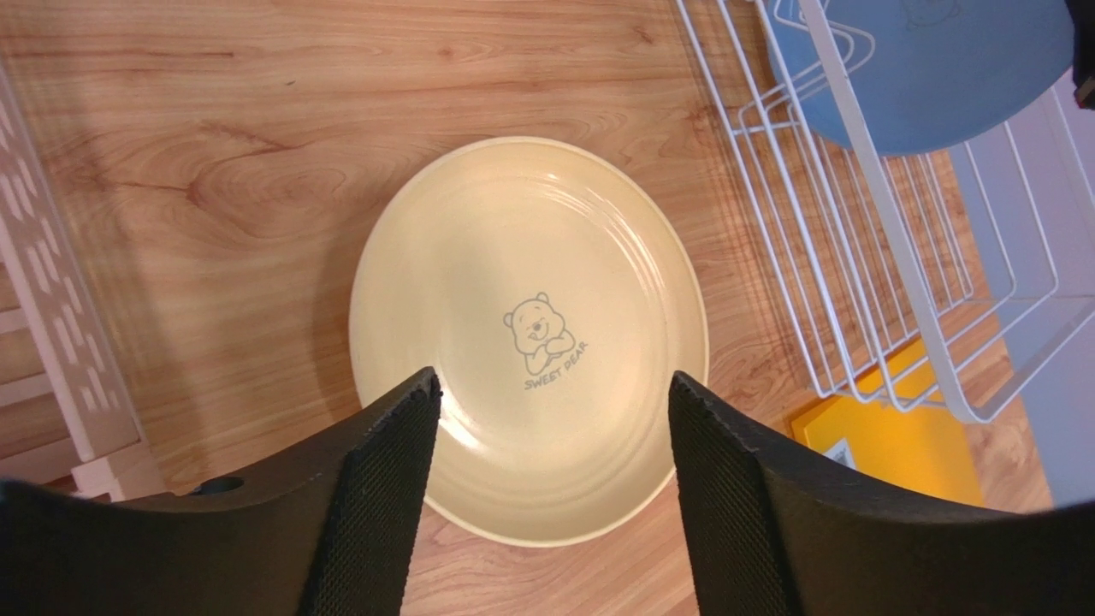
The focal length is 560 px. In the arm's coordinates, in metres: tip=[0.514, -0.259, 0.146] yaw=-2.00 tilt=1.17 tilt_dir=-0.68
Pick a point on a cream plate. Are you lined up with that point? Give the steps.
Cream plate: at (526, 287)
Going straight down, the gripper lands at: (415, 407)
Offset right in the image ≈ 0.054 m
Offset up in the image ≈ 0.064 m
Image right, in the arm's axes = (cos(yaw), sin(yaw)) = (cos(-2.00), sin(-2.00)) = (-0.416, -0.909)
Image up, in the arm's axes = (-sin(yaw), cos(yaw)) = (0.909, -0.416)
Move = offset right × image right + offset up × image up = 0.054 × (-0.416, -0.909) + 0.064 × (0.909, -0.416) = (0.036, -0.076) m
New position = tip + move = (0.514, -0.259) + (0.036, -0.076) = (0.550, -0.335) m
Length of the move = √(0.036² + (-0.076)²) = 0.084 m
Lined up (within 0.02 m)? 0.084 ≥ 0.02, so no
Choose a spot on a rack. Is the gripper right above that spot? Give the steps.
Rack: at (910, 257)
Going straight down, the gripper lands at: (415, 407)
Offset right in the image ≈ 0.232 m
Offset up in the image ≈ 0.082 m
Image right, in the arm's axes = (cos(yaw), sin(yaw)) = (cos(-2.00), sin(-2.00)) = (-0.416, -0.909)
Image up, in the arm's axes = (-sin(yaw), cos(yaw)) = (0.909, -0.416)
Move = offset right × image right + offset up × image up = 0.232 × (-0.416, -0.909) + 0.082 × (0.909, -0.416) = (-0.022, -0.245) m
New position = tip + move = (0.514, -0.259) + (-0.022, -0.245) = (0.492, -0.504) m
Length of the move = √((-0.022)² + (-0.245)²) = 0.246 m
Lined up (within 0.02 m)? 0.246 ≥ 0.02, so no
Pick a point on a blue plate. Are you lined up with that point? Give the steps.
Blue plate: at (955, 74)
Going straight down, the gripper lands at: (415, 407)
Offset right in the image ≈ 0.311 m
Offset up in the image ≈ 0.221 m
Image right, in the arm's axes = (cos(yaw), sin(yaw)) = (cos(-2.00), sin(-2.00)) = (-0.416, -0.909)
Image up, in the arm's axes = (-sin(yaw), cos(yaw)) = (0.909, -0.416)
Move = offset right × image right + offset up × image up = 0.311 × (-0.416, -0.909) + 0.221 × (0.909, -0.416) = (0.072, -0.375) m
New position = tip + move = (0.514, -0.259) + (0.072, -0.375) = (0.586, -0.634) m
Length of the move = √(0.072² + (-0.375)²) = 0.382 m
Lined up (within 0.02 m)? 0.382 ≥ 0.02, so no
